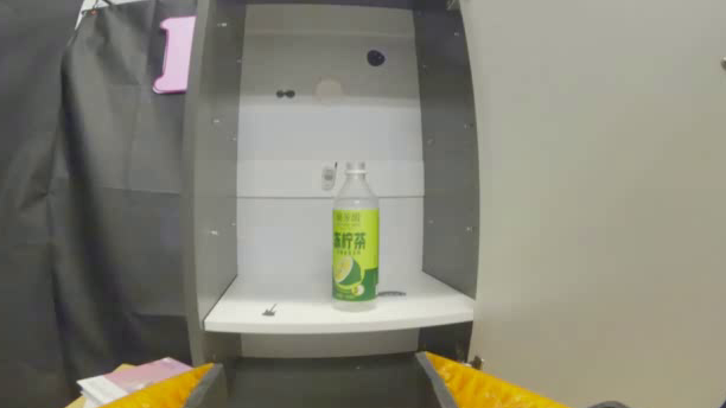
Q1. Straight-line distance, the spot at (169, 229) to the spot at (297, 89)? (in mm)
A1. Approx. 608 mm

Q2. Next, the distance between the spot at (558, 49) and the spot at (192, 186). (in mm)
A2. Approx. 423 mm

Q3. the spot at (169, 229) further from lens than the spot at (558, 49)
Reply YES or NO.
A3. YES

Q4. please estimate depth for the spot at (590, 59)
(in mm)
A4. Approx. 257 mm

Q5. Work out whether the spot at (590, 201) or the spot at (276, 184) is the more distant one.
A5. The spot at (276, 184)

